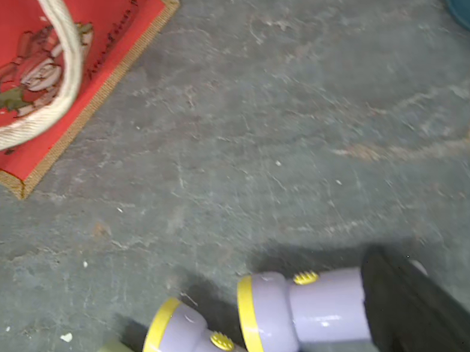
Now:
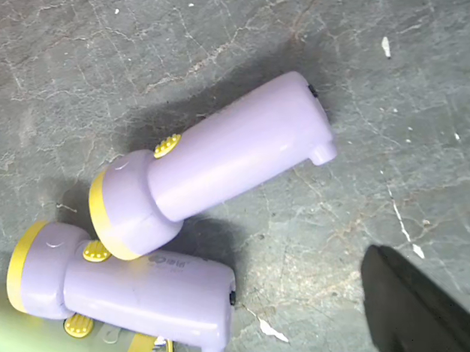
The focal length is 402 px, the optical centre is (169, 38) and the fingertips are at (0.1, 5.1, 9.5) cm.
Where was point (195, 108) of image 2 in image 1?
[322, 259]
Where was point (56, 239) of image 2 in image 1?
[193, 316]
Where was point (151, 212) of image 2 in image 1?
[288, 326]
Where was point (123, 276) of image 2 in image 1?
out of view
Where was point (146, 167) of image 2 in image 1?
[288, 288]
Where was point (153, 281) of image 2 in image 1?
out of view
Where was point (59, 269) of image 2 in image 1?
[191, 343]
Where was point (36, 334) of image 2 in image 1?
out of view
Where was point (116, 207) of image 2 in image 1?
[262, 310]
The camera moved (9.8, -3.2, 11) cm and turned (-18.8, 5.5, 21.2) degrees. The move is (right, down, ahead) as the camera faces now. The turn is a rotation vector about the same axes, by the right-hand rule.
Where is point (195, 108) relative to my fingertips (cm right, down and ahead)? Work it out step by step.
Match in image 1: (322, 259)
Lens distortion: small
Without the rotation = (322, 259) rotated by (18.8, -5.5, -21.2) degrees = (306, 54)
Parallax in x = 306 - 195 = 111 px
Pixels from centre = 306 - 169 = 137 px
Depth = (focal length * move right - pixels from centre * move ahead) / parallax = (402 * 9.8 - 137 * 11) / 111 = (3939.6 - 1507) / 111 = 2432.6 / 111 = 21.9 cm
Right of the camera ~ 1.4 cm
Down from the camera ~ 3.5 cm
Offset = (right, down, depth) - fingertips = (1.4, 3.5, 21.9) - (0.1, 5.1, 9.5) = (1.3, -1.6, 12.4) cm
Between the fingers? no
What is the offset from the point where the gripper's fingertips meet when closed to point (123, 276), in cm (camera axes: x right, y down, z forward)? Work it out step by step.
Match in image 1: out of view, so can't triangulate
Depth ~ 20.8 cm
Right of the camera ~ -2.4 cm
Down from the camera ~ 11.5 cm
Offset = (right, down, depth) - fingertips = (-2.4, 11.5, 20.8) - (0.1, 5.1, 9.5) = (-2.5, 6.4, 11.3) cm
Between the fingers? no
